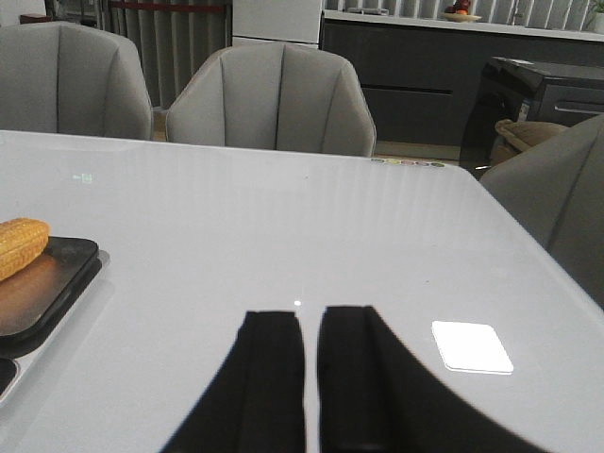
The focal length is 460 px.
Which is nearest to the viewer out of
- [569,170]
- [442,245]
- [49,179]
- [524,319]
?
[524,319]

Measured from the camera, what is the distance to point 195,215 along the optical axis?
1.954ft

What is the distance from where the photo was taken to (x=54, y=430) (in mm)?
296

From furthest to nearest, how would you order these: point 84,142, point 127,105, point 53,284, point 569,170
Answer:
point 127,105, point 84,142, point 569,170, point 53,284

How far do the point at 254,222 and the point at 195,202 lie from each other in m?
0.098

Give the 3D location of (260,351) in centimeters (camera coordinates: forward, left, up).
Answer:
(9.9, 0.8, -2.9)

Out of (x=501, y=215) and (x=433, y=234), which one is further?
(x=501, y=215)

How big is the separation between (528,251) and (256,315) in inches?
21.35

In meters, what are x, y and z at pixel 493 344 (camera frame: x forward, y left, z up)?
(0.410, -0.170, -0.113)

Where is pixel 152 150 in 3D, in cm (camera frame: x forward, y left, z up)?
(82.0, 25.8, 11.4)

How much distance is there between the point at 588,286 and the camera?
69.5 cm

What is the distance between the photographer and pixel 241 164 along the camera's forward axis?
78.8 cm

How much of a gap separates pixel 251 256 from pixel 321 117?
655 mm

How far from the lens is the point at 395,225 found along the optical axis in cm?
61.8

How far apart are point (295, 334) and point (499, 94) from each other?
1.985m

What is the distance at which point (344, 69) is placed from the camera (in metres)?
1.090

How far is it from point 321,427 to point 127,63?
44.51 inches

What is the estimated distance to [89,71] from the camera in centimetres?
109.1

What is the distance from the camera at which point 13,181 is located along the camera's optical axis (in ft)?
2.144

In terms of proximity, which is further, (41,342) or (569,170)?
(569,170)

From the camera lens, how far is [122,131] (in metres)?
1.062

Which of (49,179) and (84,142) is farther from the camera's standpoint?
(84,142)

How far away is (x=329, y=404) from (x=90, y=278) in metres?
0.373
